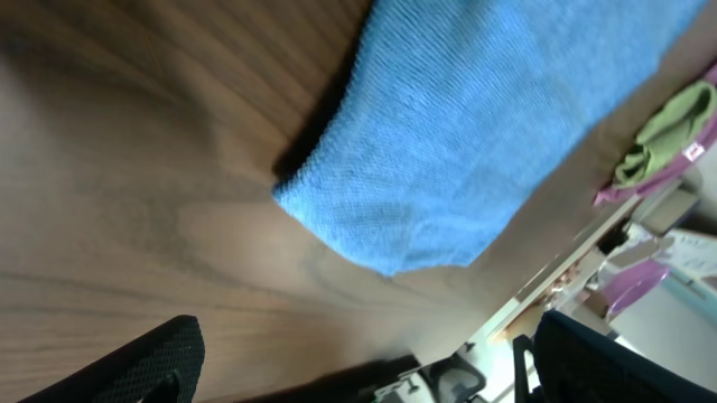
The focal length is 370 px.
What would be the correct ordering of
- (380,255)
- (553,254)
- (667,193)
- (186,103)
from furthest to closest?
1. (667,193)
2. (553,254)
3. (380,255)
4. (186,103)

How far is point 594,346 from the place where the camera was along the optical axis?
0.223 ft

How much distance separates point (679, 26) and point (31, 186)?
0.420 metres

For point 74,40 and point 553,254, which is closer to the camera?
point 74,40

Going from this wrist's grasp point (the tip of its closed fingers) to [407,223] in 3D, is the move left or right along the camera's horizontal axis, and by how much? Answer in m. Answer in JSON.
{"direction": "right", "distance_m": 0.029}

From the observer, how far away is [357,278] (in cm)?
26.3

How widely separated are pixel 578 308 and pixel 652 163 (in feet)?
4.245

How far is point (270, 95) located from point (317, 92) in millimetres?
19

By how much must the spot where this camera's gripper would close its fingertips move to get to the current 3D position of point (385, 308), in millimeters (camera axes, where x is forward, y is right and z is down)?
(252, 24, 68)

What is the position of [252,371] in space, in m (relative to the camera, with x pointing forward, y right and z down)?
(0.260, -0.078, 0.122)

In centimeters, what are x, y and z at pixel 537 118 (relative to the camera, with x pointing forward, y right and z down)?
(25.4, 12.3, -5.9)

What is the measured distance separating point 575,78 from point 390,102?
0.563ft

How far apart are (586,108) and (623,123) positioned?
175mm

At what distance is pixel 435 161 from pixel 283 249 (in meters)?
0.096

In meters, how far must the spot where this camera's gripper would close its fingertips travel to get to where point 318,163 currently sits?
0.058

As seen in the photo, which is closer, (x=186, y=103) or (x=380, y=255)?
(x=186, y=103)

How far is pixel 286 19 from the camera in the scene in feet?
0.351

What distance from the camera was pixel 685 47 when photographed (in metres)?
0.363

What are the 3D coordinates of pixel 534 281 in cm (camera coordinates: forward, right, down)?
(105.8, 50.6, 23.2)

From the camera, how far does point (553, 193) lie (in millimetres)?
440

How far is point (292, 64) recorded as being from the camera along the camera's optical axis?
118 mm

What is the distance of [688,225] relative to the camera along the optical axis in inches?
47.11

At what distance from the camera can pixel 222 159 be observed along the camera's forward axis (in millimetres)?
127

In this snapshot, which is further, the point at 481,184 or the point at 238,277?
the point at 481,184

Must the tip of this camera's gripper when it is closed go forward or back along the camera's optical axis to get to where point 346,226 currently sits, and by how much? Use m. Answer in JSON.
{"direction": "forward", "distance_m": 0.074}

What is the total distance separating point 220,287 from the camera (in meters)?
0.173

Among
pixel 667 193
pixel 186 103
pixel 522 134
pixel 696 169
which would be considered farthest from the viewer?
pixel 667 193
